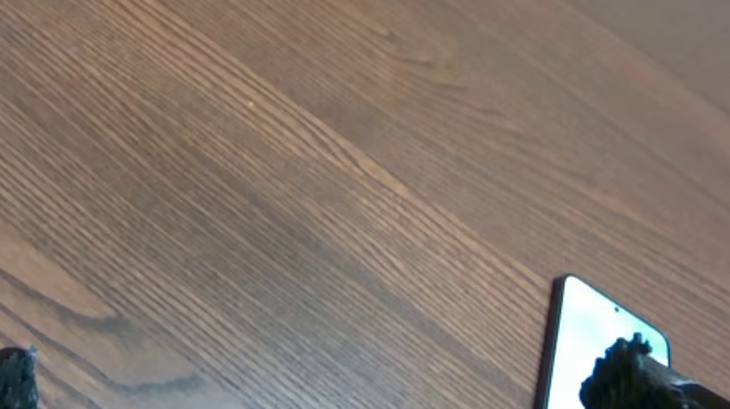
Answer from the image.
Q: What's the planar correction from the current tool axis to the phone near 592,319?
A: right by 16.7 cm; down by 13.0 cm
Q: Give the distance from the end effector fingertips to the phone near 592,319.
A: 27.3 cm
